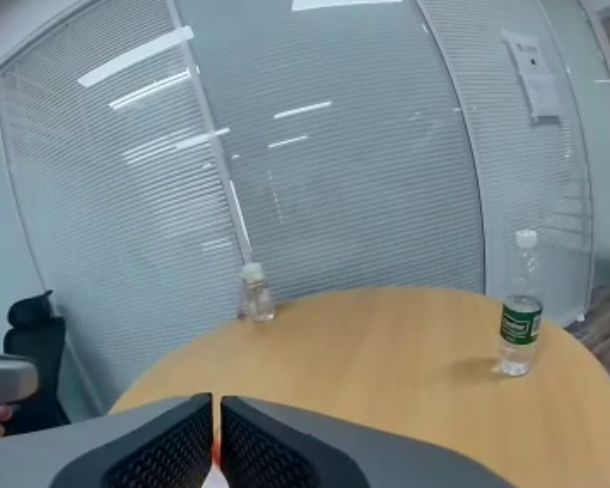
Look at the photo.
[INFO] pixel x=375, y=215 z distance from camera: 1055mm
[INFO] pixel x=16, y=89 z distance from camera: 676mm
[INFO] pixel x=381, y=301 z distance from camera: 763mm
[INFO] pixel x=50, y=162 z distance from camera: 775mm
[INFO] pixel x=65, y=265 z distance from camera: 840mm
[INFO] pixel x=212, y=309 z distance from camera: 996mm
